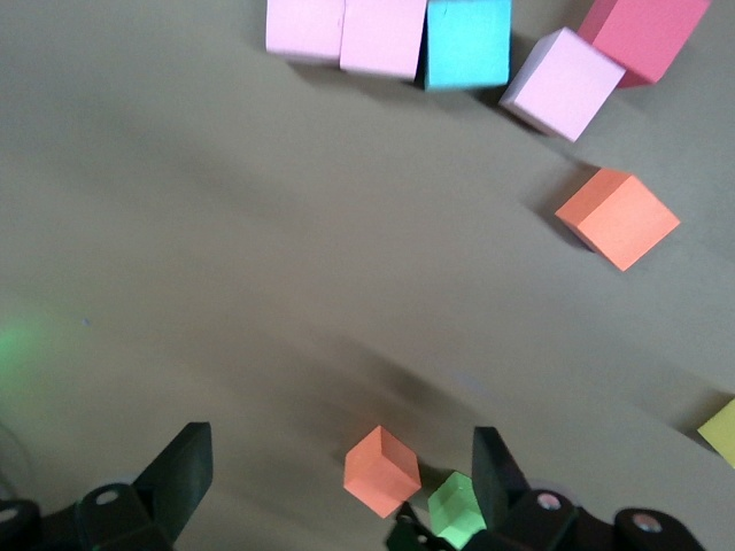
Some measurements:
To line the gripper up with the orange block at pixel (616, 215), it should move 21.8 cm right and 9.9 cm up.
Only counting the approach direction, the orange block at pixel (616, 215) is forward of the fingertip plane by 22.0 cm.
To touch the lilac-pink block at pixel (384, 29), the robot must shift its gripper 2.0 cm right, 23.6 cm up and 19.1 cm forward.
Depth aside, aligning with the pink block at pixel (302, 29) needs a move of 4.3 cm left and 23.9 cm up.
Ignoring sideways offset, the pink block at pixel (302, 29) is ahead of the fingertips along the tool axis by 19.7 cm.
